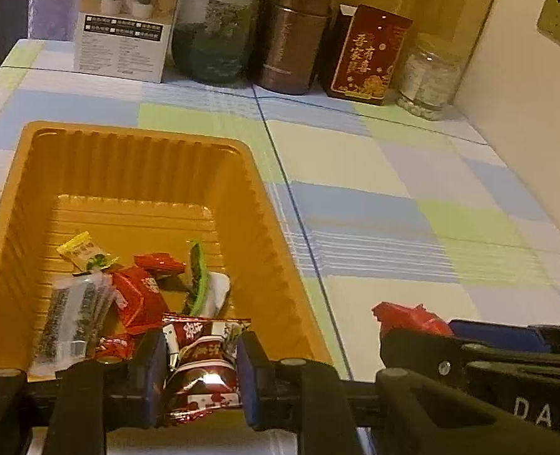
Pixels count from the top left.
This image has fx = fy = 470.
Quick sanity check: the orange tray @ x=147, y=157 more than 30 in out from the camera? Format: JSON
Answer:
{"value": false}
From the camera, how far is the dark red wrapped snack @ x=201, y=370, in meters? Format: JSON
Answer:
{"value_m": 0.132}
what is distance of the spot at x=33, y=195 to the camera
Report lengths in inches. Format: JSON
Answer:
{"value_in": 13.6}
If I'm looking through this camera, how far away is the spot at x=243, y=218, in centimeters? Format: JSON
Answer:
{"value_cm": 40.1}
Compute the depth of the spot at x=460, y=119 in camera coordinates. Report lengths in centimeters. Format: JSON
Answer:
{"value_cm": 88.7}
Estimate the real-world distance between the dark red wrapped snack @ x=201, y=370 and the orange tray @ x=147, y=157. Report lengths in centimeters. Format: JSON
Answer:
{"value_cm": 32.3}
